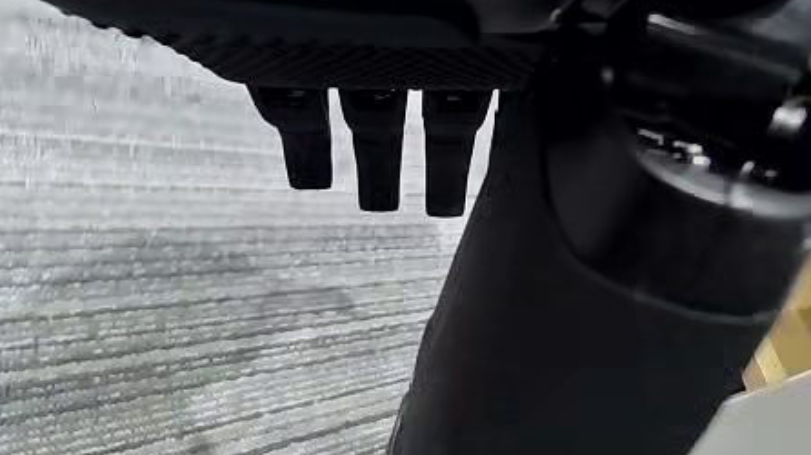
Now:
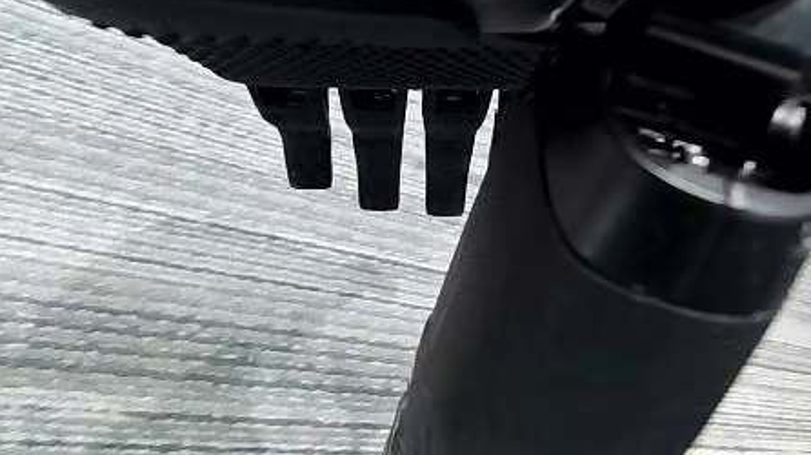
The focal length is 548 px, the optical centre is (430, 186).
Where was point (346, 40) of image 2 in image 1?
on the gripper
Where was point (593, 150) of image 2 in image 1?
on the gripper
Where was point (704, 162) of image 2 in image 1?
on the gripper
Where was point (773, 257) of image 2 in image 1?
on the gripper
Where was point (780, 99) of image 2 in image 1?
on the gripper
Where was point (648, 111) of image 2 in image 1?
on the gripper
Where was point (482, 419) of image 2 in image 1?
on the gripper
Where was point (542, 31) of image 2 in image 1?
on the gripper
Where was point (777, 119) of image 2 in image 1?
on the gripper
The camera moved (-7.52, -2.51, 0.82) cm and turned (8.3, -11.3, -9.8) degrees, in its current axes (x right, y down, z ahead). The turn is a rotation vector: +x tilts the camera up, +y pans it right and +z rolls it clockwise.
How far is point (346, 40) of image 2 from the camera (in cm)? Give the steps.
In image 1: it moves with the camera, so can't triangulate
Depth ≈ 6.6 cm
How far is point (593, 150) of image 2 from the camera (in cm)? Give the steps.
In image 1: it moves with the camera, so can't triangulate
Depth ≈ 5.3 cm
